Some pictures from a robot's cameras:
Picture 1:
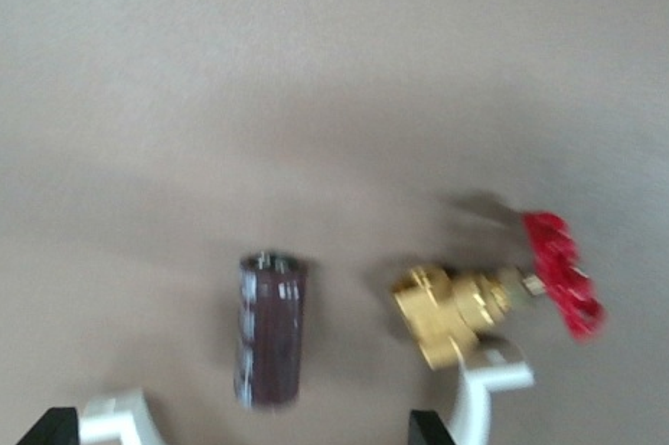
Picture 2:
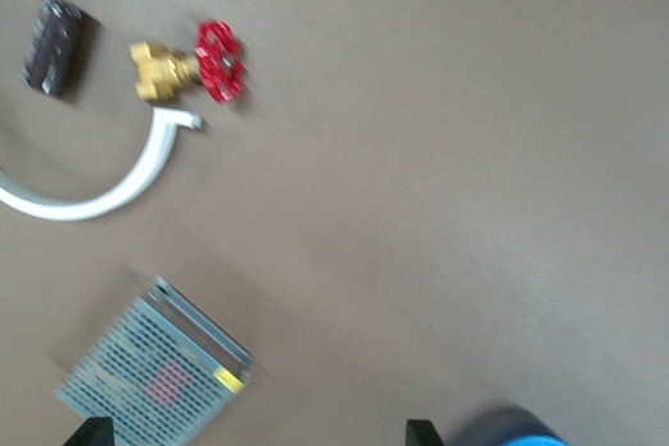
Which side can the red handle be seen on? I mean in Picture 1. Right
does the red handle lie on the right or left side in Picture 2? Left
